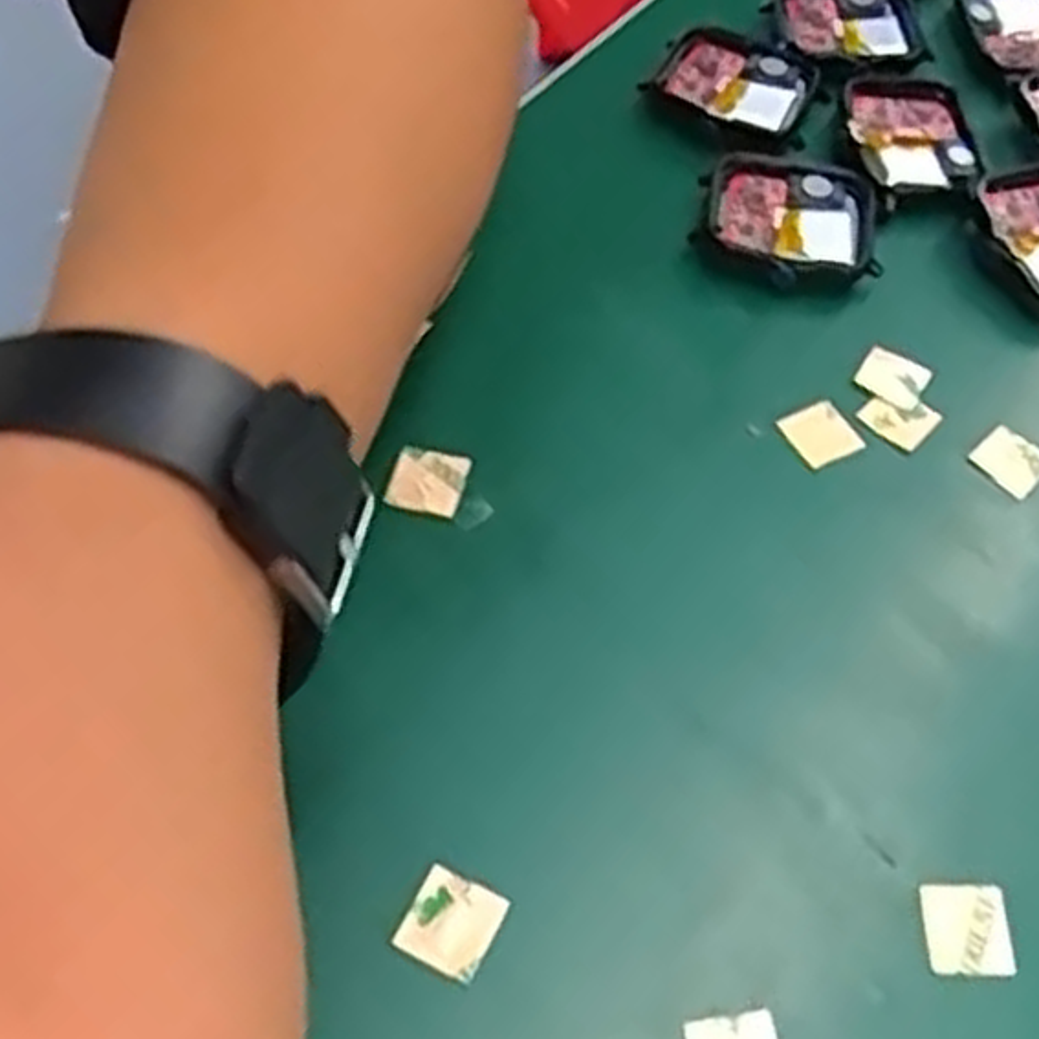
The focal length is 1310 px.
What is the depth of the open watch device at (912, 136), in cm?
36.5
